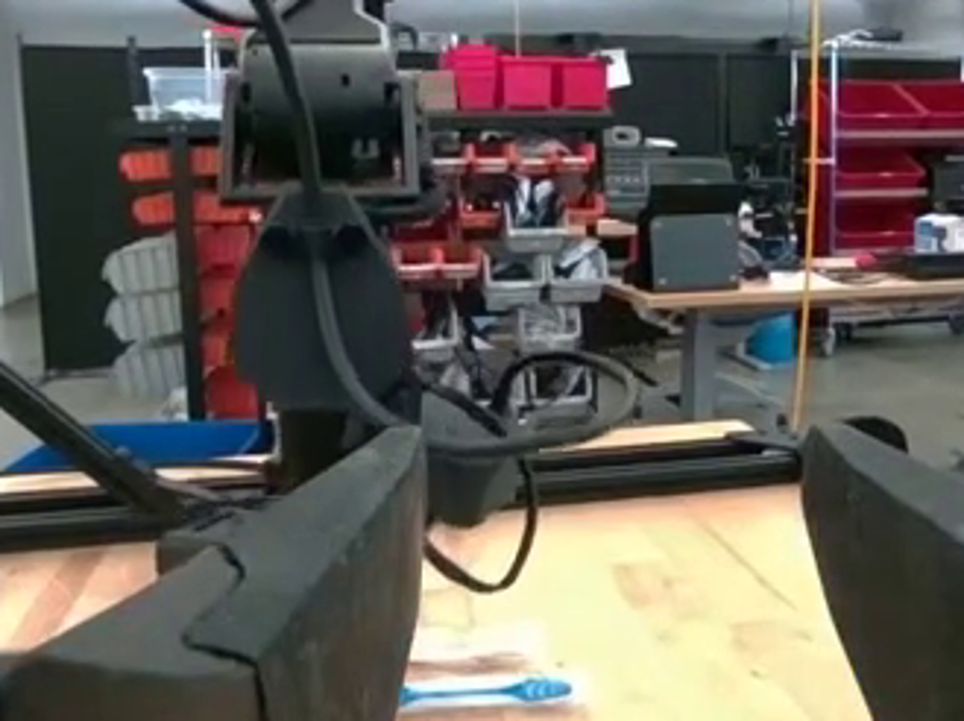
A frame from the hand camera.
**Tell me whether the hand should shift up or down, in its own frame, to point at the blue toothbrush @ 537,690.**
down

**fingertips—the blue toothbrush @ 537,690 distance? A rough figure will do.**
16 in

